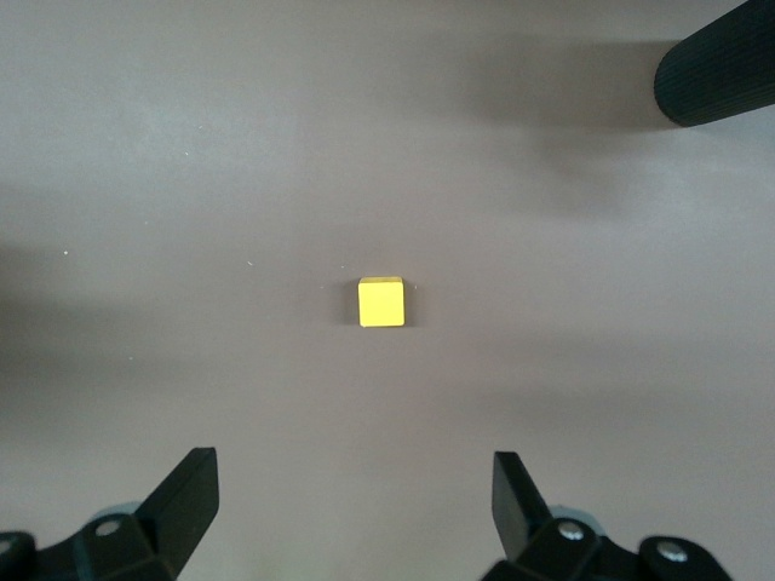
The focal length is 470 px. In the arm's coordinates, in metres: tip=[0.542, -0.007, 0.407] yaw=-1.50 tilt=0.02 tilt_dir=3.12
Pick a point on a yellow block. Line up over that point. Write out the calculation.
Yellow block: pixel (380, 293)
Going straight down, the gripper lands at: (378, 303)
Gap right in the picture ≈ 0.003 m
Gap up in the picture ≈ 0.011 m
Picture right, in the arm's axes = (cos(yaw), sin(yaw)) = (cos(-1.50), sin(-1.50)) = (0.071, -0.997)
Picture up, in the arm's axes = (-sin(yaw), cos(yaw)) = (0.997, 0.071)
Move = gap right × picture right + gap up × picture up = 0.003 × (0.071, -0.997) + 0.011 × (0.997, 0.071) = (0.011, -0.002) m
New position = tip + move = (0.542, -0.007) + (0.011, -0.002) = (0.553, -0.009) m
Length of the move = √(0.011² + (-0.002)²) = 0.011 m
Already lined up (within 0.02 m)? 0.011 < 0.02, so yes
